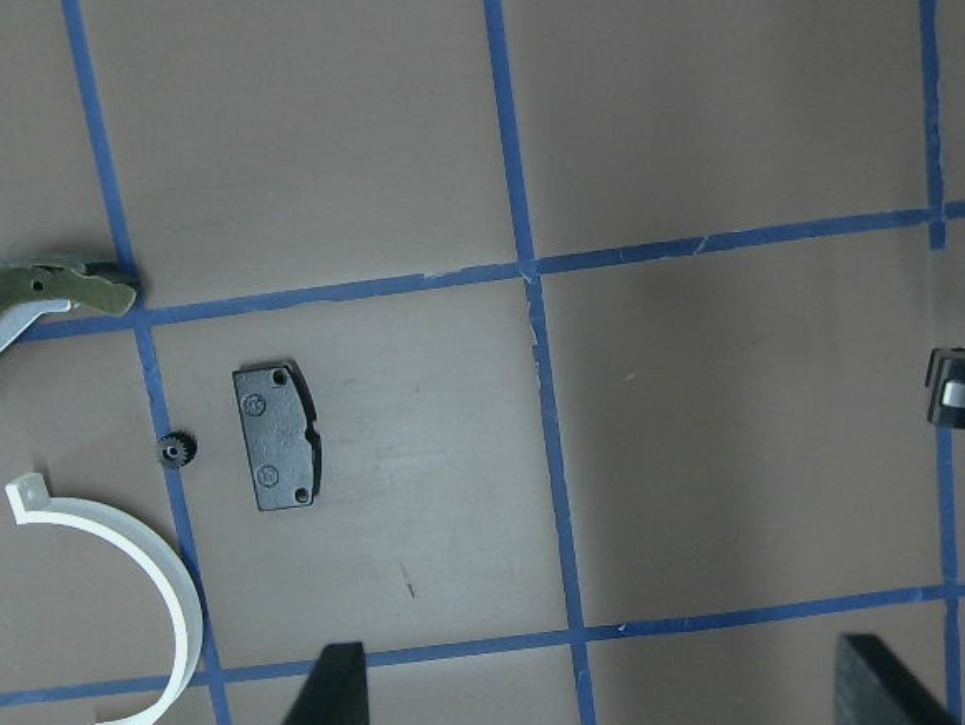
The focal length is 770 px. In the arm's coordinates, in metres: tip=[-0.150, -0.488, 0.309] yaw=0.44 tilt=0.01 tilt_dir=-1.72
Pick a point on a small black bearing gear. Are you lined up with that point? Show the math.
Small black bearing gear: pixel (178, 447)
Going straight down, the gripper lands at: (562, 410)
Error right in the picture: about -0.234 m
Error up in the picture: about -0.017 m
Picture right, in the arm's axes = (cos(yaw), sin(yaw)) = (cos(0.44), sin(0.44)) = (0.905, 0.426)
Picture up, in the arm's axes = (-sin(yaw), cos(yaw)) = (-0.426, 0.905)
Move = error right * picture right + error up * picture up = -0.234 * (0.905, 0.426) + (-0.017) * (-0.426, 0.905) = (-0.205, -0.115) m
New position = tip + move = (-0.150, -0.488) + (-0.205, -0.115) = (-0.355, -0.603) m
Length of the move = sqrt((-0.205)^2 + (-0.115)^2) = 0.235 m
Lined up (within 0.02 m)? 0.235 >= 0.02, so no
